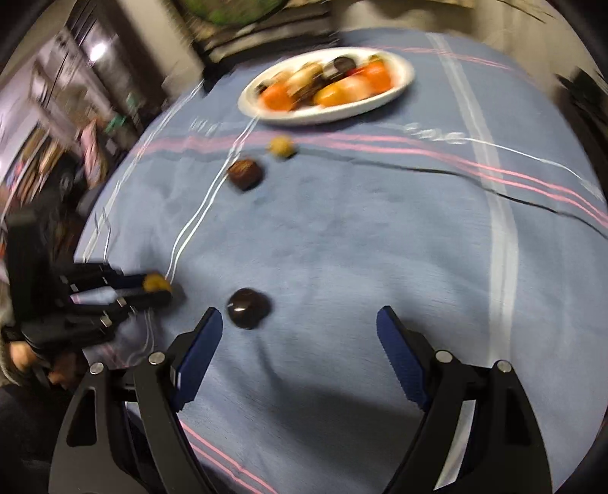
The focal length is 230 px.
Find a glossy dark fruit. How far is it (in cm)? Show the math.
Position in the image: (247, 306)
Opposite edges: (233, 293), (261, 320)
Apparent size = √((261 − 233)² + (320 − 293)²) = 39 px
True size ≈ 2.9 cm
Depth = focal length × true size / apparent size = 230 × 2.9 / 39 = 17.1 cm
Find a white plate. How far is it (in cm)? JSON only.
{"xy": [402, 71], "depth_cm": 23.6}
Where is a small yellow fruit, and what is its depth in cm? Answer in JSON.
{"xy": [281, 146], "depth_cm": 23.4}
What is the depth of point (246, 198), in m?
0.242
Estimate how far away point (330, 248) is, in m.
0.185
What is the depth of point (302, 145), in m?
0.251
